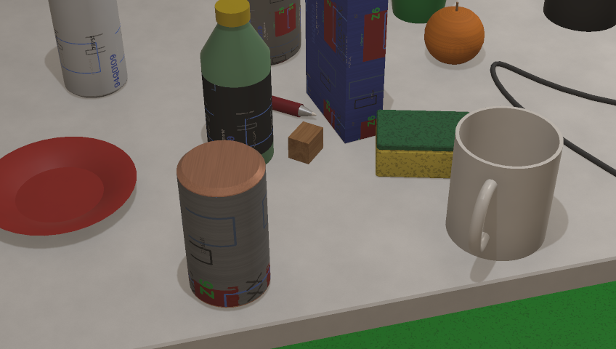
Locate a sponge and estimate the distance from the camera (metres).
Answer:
[415,142], 0.869 metres

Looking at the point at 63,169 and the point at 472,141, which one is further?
the point at 63,169

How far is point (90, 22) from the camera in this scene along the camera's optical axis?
941 mm

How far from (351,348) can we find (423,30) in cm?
72.4

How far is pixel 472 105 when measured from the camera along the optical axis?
3.225ft

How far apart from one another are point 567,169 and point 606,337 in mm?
870

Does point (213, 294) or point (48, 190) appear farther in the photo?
point (48, 190)

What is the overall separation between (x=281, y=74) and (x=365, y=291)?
33.3cm

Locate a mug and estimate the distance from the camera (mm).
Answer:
(501, 186), 754 mm

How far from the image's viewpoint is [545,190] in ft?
2.516

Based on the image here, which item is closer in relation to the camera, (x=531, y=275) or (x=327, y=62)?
(x=531, y=275)

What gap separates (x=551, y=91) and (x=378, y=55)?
223mm

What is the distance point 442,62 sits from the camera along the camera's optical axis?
1.033 metres

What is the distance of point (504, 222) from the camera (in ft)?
2.544

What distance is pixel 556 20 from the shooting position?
43.64 inches

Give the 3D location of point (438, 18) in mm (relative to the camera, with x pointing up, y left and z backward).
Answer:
(164, -138, -1015)

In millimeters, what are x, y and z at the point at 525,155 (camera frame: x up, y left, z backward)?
(16, -187, -827)

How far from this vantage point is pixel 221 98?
2.788 ft

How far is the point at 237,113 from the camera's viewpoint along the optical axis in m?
0.857
